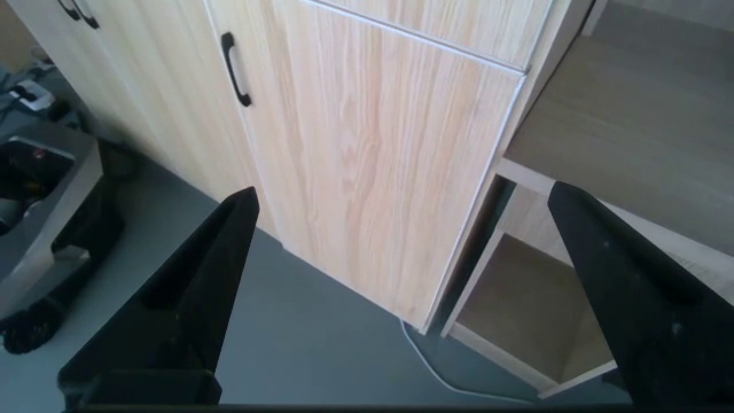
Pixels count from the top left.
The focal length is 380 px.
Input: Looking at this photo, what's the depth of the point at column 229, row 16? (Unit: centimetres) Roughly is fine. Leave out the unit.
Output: 51
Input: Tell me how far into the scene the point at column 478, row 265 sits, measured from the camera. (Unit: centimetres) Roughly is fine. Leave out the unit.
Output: 69
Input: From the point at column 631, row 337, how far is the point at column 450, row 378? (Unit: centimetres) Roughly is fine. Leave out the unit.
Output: 96
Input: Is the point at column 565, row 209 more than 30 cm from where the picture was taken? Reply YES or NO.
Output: NO
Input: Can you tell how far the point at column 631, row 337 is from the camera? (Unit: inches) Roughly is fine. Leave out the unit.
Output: 4
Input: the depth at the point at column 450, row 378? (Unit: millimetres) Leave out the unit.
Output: 966
